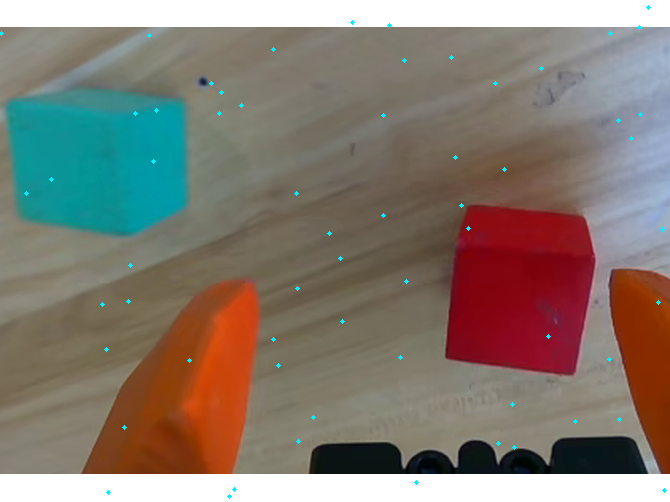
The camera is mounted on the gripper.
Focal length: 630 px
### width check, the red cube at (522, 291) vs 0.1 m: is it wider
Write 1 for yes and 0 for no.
0

